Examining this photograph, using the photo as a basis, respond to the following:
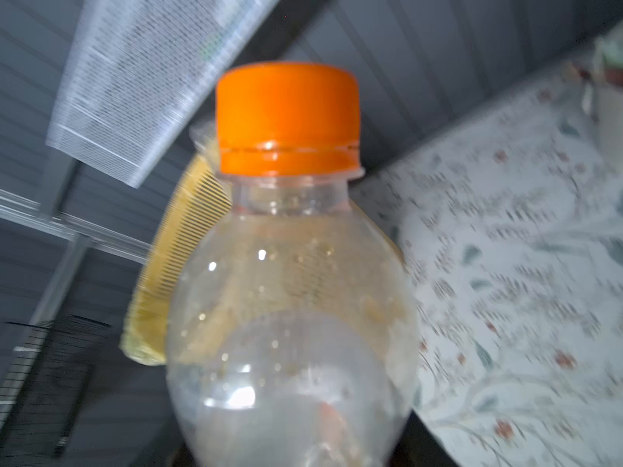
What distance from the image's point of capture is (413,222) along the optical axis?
44.5 cm

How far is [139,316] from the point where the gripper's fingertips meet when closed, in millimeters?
303

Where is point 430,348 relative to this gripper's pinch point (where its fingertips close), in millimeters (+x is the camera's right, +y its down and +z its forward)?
(164, 95, 267)

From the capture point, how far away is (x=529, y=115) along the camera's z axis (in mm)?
383

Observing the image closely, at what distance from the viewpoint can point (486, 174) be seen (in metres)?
0.393

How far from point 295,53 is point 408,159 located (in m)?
0.264

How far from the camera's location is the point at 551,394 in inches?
10.91

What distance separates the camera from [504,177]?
0.377 metres

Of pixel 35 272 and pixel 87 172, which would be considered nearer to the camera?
pixel 87 172

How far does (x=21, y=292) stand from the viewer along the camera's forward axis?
21.87 inches

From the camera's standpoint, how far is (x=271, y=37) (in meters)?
0.355

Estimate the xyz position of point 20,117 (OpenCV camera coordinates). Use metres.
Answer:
(-0.509, -0.190, 0.425)

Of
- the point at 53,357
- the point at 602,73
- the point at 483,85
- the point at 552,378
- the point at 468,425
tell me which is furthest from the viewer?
the point at 53,357

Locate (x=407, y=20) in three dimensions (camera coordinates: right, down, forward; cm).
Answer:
(12.6, -26.6, 35.1)

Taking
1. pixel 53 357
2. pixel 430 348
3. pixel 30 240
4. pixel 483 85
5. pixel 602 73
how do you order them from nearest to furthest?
pixel 602 73
pixel 430 348
pixel 483 85
pixel 53 357
pixel 30 240

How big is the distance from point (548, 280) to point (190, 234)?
0.463 metres

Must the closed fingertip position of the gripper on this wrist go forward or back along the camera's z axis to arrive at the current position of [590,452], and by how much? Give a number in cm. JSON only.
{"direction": "forward", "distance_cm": 15.5}

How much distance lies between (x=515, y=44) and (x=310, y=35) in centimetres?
29.5

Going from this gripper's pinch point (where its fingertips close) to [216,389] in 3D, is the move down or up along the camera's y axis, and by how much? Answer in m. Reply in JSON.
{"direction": "up", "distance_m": 0.016}

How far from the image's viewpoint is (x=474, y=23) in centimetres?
35.9

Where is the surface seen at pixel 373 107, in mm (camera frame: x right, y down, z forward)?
(104, -203, 452)

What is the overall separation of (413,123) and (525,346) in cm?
35.7

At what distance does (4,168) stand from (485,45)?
35.84 inches

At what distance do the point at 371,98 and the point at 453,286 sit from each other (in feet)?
0.987

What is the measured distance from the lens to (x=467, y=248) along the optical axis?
0.376 meters

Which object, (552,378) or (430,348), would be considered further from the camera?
(430,348)

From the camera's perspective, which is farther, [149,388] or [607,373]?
[149,388]
